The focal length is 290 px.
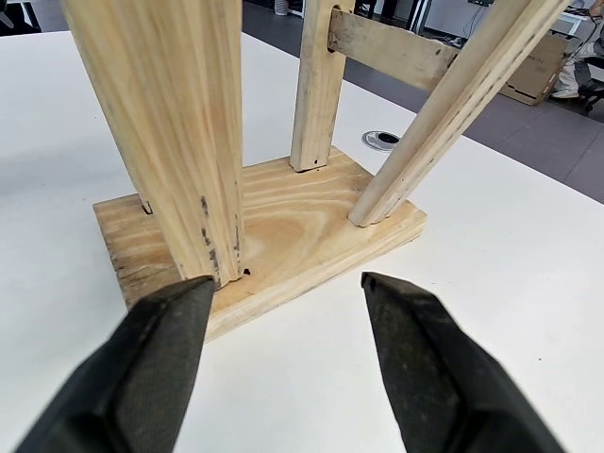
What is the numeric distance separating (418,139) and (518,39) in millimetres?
59

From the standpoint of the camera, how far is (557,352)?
0.195 meters

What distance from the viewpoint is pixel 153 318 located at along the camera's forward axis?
0.067 meters

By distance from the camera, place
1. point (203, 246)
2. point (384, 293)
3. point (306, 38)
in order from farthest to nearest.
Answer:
point (306, 38) → point (203, 246) → point (384, 293)

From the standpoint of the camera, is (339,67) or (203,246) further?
(339,67)

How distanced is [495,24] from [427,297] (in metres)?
0.130

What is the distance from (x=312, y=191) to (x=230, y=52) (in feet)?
0.535

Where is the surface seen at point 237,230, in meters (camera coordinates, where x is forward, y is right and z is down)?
(0.147, -0.031, -0.009)

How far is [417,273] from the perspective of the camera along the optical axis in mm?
231

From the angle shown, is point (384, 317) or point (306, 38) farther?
point (306, 38)

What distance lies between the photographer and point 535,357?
0.193 metres

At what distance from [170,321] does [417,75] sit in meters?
0.180

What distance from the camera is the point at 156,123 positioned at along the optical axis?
90 millimetres

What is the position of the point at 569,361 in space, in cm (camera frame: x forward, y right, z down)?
(19.1, 18.4, 7.7)

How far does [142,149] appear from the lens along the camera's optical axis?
94 millimetres

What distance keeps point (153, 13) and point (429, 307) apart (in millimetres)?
100

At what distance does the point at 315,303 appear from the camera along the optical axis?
20.6 cm

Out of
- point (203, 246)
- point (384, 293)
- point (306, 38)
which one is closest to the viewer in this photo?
point (384, 293)

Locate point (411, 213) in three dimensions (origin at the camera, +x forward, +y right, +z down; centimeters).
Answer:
(23.8, 9.4, -2.9)

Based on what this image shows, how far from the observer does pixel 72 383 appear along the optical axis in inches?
2.17

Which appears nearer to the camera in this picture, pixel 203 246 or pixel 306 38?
pixel 203 246

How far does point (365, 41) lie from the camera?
18.0 centimetres
